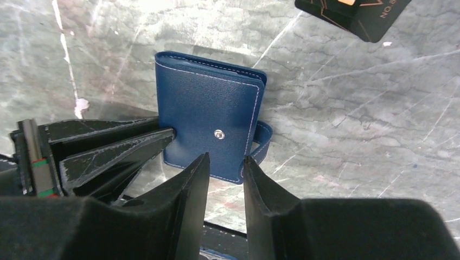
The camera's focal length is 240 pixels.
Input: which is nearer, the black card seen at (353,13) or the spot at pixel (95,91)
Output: The black card seen at (353,13)
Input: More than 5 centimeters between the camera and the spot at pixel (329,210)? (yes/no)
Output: No
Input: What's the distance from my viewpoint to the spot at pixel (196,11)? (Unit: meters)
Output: 0.145 meters
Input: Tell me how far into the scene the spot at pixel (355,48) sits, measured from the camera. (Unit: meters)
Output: 0.140 meters
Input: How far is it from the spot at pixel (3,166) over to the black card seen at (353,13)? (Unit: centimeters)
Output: 42.0 centimeters
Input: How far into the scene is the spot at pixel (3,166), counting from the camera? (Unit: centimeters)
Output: 30.2 centimeters
